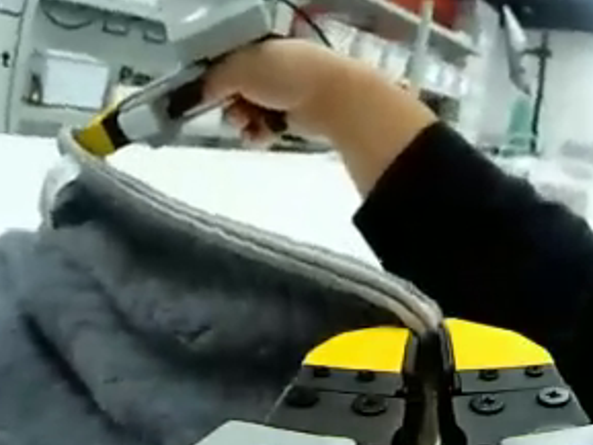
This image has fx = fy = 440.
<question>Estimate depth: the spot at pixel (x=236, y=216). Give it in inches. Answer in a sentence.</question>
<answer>The spot at pixel (x=236, y=216) sits 23.7 inches from the camera.</answer>
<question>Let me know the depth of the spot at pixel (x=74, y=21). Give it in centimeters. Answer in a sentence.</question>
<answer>The z-distance from the camera to the spot at pixel (x=74, y=21) is 208.2 centimeters.</answer>
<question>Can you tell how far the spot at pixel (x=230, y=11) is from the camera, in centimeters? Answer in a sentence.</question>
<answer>The estimated depth of the spot at pixel (x=230, y=11) from the camera is 24.9 centimeters.</answer>
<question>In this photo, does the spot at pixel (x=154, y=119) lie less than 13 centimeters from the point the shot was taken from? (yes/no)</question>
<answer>No</answer>
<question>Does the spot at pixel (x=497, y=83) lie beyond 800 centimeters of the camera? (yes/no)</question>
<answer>No</answer>
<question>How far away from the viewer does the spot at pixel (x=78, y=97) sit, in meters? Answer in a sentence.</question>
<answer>From the lens, the spot at pixel (x=78, y=97) is about 2.007 meters away.</answer>
